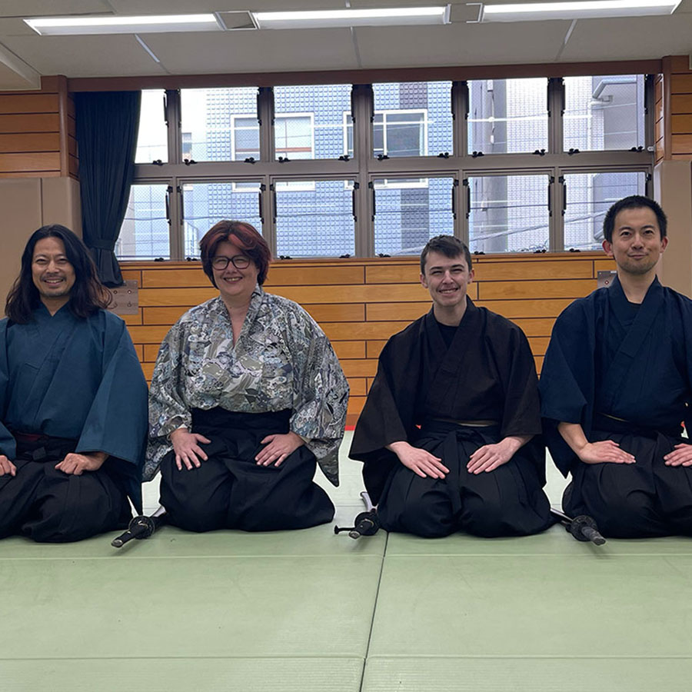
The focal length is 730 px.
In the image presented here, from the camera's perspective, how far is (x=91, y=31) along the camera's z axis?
568 cm

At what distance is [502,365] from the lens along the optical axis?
2.87m

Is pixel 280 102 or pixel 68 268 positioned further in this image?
pixel 280 102

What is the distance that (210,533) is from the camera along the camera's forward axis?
9.26ft

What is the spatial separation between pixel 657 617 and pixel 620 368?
110 cm

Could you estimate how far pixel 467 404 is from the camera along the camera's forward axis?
2.87 m

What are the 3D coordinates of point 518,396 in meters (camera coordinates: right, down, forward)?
(0.67, 0.19, 2.83)

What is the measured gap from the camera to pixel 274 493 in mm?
2822

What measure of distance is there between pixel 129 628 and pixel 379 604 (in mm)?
648

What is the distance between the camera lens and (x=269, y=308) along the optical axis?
307 centimetres

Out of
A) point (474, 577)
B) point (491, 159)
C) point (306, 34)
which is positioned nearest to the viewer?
point (474, 577)

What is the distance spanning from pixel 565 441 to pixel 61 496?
1.91 m

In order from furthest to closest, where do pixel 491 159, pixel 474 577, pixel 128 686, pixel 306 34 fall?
pixel 491 159, pixel 306 34, pixel 474 577, pixel 128 686

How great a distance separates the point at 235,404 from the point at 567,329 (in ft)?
4.39

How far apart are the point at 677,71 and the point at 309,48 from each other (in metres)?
3.24

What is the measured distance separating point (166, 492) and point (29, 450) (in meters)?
0.56

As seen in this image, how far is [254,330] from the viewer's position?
3012 mm

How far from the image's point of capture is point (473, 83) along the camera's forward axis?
23.3 ft

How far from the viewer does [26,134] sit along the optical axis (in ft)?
22.1

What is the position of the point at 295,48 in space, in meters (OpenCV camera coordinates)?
(-0.43, -2.52, 6.21)

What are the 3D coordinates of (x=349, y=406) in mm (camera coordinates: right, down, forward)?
(33, 581, 7051)

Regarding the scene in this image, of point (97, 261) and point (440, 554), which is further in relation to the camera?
point (97, 261)
